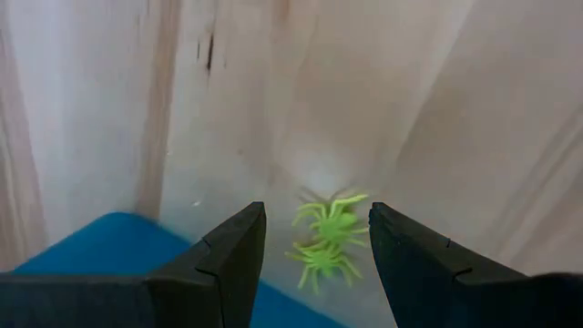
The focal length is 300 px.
Prompt: robot gripper, avoid the lime-green spider at pixel (322, 260): which vertical image direction?
(A) down
(B) up
Response: (B) up

Prompt: Hey, is the lime green spider at pixel (334, 217) at most 4 centimetres away from the gripper's fingertips if you measure in a straight line?
(A) No
(B) Yes
Response: (B) Yes

